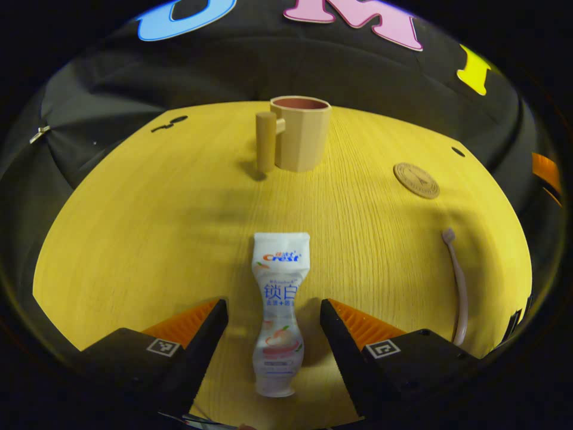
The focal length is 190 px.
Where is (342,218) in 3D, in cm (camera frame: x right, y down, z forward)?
(6.3, 0.5, 20.9)

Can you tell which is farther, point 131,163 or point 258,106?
point 258,106

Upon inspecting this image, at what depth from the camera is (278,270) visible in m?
0.147

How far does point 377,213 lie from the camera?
217 millimetres

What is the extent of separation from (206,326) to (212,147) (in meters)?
0.296

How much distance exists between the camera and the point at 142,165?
0.853 ft

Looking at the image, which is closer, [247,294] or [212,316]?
[212,316]

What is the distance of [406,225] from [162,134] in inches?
19.78

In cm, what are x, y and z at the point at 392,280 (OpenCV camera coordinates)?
(11.0, 7.5, 16.4)

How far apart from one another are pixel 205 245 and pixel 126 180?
224 millimetres

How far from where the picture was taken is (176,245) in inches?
6.94

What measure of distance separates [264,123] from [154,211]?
179mm

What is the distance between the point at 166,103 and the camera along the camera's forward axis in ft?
1.365

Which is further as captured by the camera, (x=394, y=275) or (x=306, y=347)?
(x=394, y=275)

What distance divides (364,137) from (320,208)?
0.793 feet

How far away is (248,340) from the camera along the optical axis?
4.94 inches

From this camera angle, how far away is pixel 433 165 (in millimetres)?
306

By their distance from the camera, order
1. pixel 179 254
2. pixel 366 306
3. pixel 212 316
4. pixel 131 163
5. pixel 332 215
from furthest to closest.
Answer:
pixel 131 163
pixel 332 215
pixel 179 254
pixel 366 306
pixel 212 316

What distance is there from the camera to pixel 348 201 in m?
0.226

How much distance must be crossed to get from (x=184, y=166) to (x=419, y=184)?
0.377 m

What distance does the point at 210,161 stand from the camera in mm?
263

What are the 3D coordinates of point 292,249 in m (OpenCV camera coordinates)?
(0.006, 0.034, 0.163)

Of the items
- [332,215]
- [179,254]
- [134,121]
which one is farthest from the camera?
[134,121]
